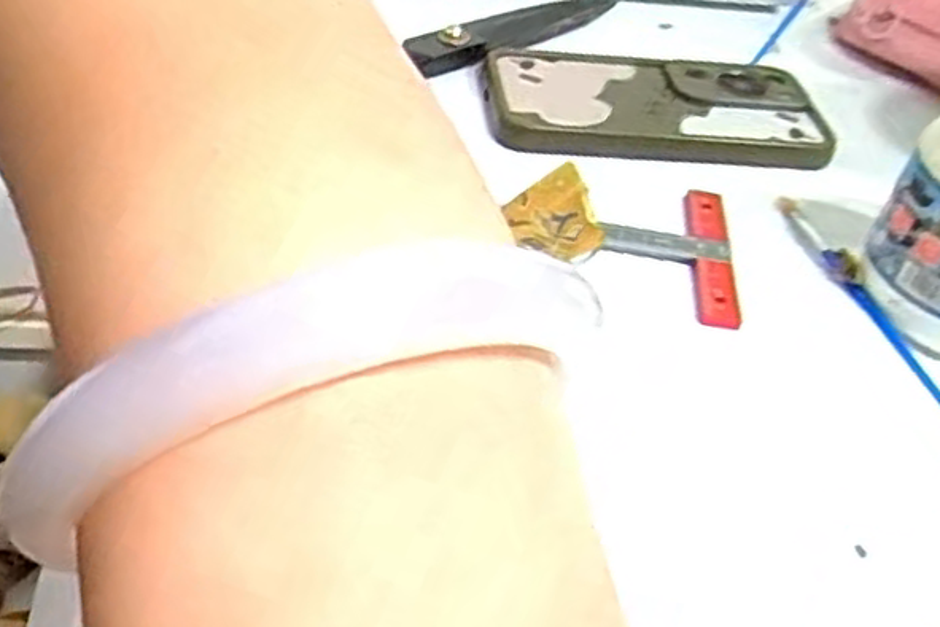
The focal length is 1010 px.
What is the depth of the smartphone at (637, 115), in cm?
49.8
